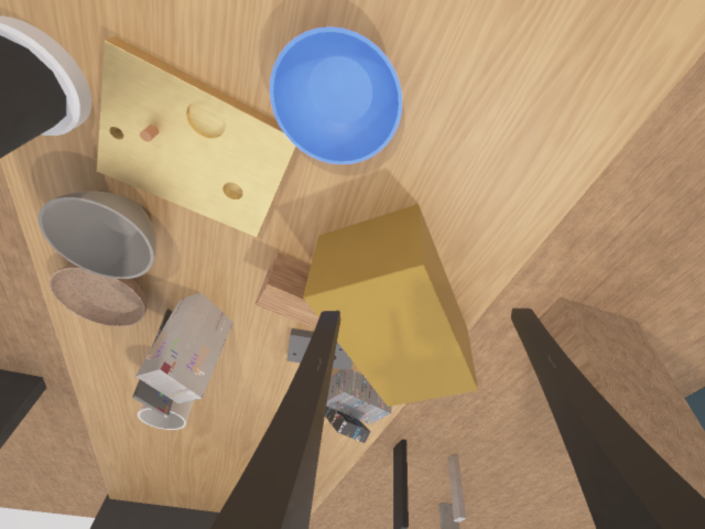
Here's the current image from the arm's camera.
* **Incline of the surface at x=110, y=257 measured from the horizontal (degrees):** 63 deg
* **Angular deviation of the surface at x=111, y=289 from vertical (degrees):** 90 deg
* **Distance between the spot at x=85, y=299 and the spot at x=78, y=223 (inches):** 6.2in
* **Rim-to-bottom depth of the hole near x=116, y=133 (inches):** 0.5in
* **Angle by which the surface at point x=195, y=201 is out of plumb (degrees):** 90 deg
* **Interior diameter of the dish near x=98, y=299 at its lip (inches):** 4.2in
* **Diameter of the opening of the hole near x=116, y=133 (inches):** 0.5in
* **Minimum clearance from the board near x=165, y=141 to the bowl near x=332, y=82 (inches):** 0.4in
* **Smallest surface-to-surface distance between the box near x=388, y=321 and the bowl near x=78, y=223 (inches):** 6.4in
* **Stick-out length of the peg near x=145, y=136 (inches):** 0.6in
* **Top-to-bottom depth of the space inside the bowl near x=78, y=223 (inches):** 1.8in
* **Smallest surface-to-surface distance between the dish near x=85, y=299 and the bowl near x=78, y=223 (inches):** 1.4in
